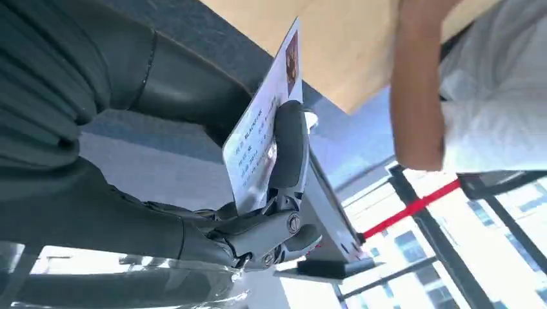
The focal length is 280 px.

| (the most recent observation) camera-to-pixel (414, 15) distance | 389 mm |
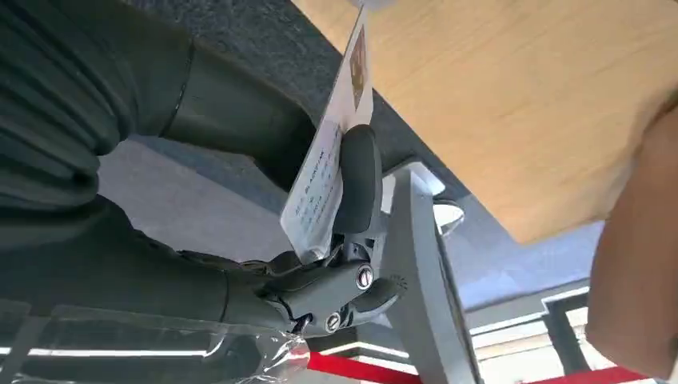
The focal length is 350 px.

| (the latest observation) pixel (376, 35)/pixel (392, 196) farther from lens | Pixel (392, 196) |
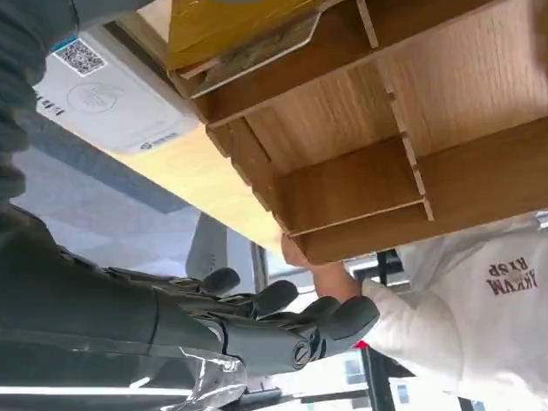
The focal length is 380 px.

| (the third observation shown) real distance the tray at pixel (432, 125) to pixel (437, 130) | 7 mm |
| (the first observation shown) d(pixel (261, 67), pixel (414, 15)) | 1056 mm |
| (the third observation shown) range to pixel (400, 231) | 282 mm |
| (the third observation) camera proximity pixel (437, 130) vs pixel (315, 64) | Pixel (315, 64) |
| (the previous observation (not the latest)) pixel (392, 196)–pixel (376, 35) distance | 1168 mm |
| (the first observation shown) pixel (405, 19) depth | 400 mm |
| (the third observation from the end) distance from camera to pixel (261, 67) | 1383 mm |
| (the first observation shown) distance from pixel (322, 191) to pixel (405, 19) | 973 mm |
